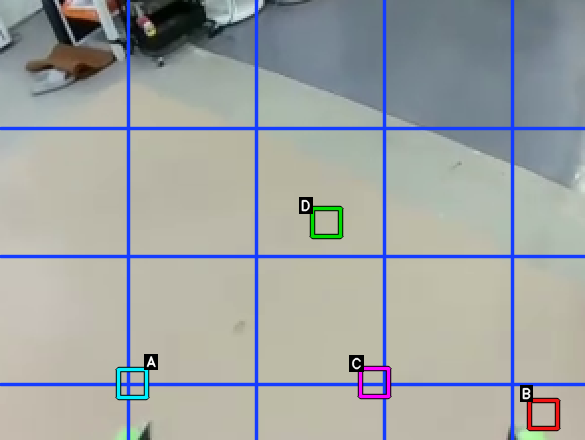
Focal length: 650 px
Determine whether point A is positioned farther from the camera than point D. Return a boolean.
False
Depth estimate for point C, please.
57.7 cm.
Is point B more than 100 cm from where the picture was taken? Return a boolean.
False
